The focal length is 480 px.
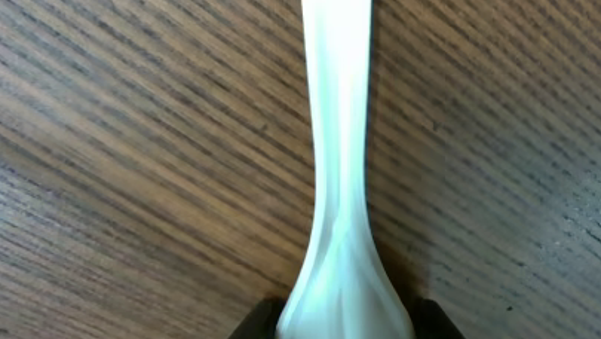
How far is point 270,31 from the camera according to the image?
77 millimetres

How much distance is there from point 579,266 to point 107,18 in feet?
0.33

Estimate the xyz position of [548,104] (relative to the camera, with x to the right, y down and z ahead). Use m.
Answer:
(0.044, -0.011, 0.081)

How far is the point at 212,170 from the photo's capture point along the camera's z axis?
0.285ft

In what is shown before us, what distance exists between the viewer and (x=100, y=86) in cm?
8.1

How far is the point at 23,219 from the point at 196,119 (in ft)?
0.12

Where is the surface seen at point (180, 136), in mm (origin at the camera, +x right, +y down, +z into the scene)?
(-20, -6, 84)

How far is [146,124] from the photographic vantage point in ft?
0.27

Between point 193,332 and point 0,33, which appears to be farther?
point 193,332

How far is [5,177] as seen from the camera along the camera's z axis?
0.288 feet

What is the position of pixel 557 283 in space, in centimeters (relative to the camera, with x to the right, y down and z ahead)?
(5.4, 2.4, 9.6)

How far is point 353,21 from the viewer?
7.5cm

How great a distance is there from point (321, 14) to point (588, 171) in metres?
0.06

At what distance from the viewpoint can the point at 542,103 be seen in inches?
3.20

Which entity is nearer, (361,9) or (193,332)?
(361,9)

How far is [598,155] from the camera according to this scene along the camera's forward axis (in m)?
0.09

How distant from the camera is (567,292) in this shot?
0.318ft

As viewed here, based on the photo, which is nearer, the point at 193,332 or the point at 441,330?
the point at 441,330

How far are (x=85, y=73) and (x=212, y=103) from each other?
0.02 meters
